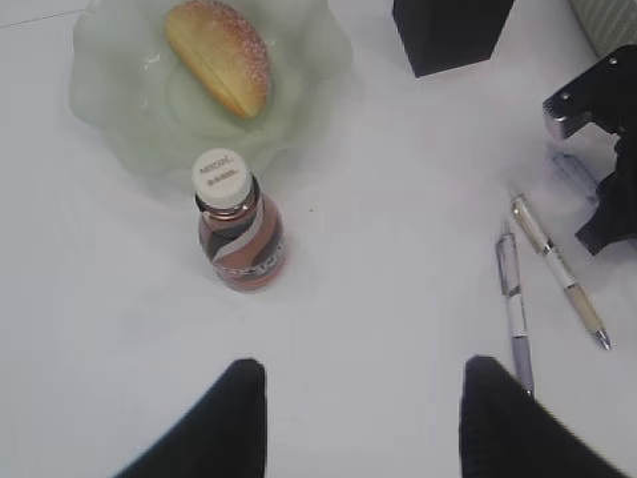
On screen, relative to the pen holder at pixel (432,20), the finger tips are lower.
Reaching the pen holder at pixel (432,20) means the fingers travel 5.7 centimeters right, 4.4 centimeters up and 42.7 centimeters forward.
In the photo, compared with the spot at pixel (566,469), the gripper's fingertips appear higher.
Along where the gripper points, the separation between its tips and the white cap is 25.1 centimeters.
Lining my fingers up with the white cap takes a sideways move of 7.8 centimeters left.
